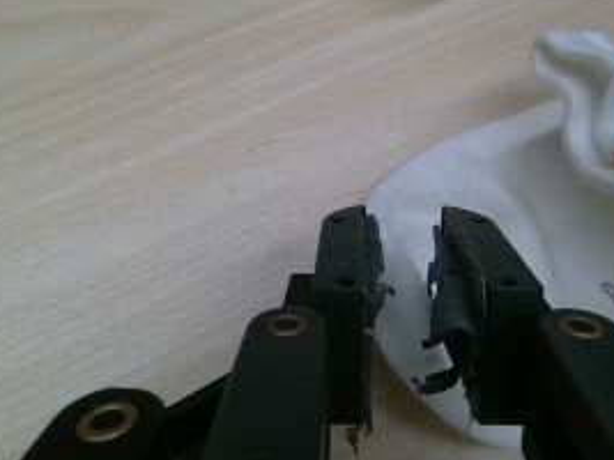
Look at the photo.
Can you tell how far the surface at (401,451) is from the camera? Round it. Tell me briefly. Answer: The depth is 11 cm.
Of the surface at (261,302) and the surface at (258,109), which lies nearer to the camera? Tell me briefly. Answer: The surface at (261,302) is closer to the camera.
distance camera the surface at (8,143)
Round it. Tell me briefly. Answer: Estimated at 14 cm.
